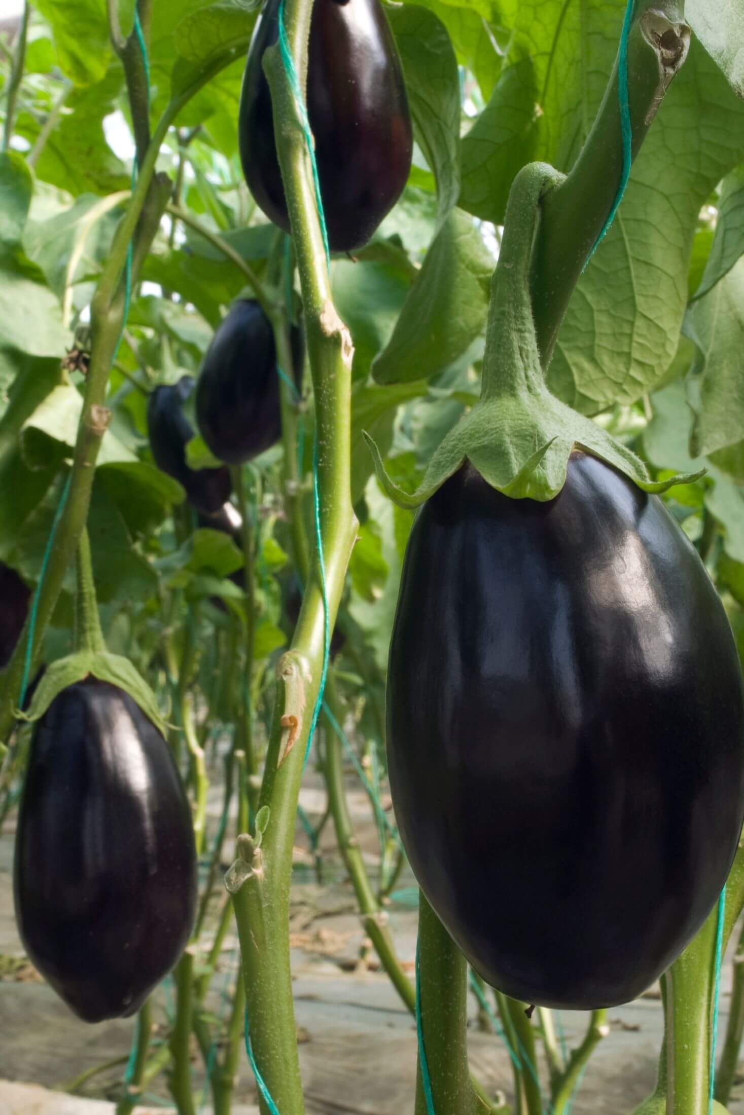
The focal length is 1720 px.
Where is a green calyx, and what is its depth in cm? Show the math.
Pixel: (519, 387)
Endpoints: (516, 497), (526, 166)
Size in pixels = √((526 − 516)² + (497 − 166)²) = 331 px
Physical size ≈ 11.0 cm
Depth = focal length × physical size / size in pixels = 1720 × 11.0 / 331 = 57.2 cm
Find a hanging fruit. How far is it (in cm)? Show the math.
Pixel: (101, 828)
Endpoints: (84, 531), (110, 1016)
Size in pixels = √((110 − 84)² + (1016 − 531)²) = 486 px
Physical size ≈ 22.7 cm
Depth = focal length × physical size / size in pixels = 1720 × 22.7 / 486 = 80.3 cm
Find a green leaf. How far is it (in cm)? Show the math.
Pixel: (439, 305)
Endpoints: (404, 381), (477, 230)
Size in pixels = √((477 − 404)² + (381 − 230)²) = 168 px
Physical size ≈ 7.1 cm
Depth = focal length × physical size / size in pixels = 1720 × 7.1 / 168 = 72.7 cm
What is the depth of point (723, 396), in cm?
70.2
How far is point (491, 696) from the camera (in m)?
0.533
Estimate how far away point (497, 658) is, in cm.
53.5
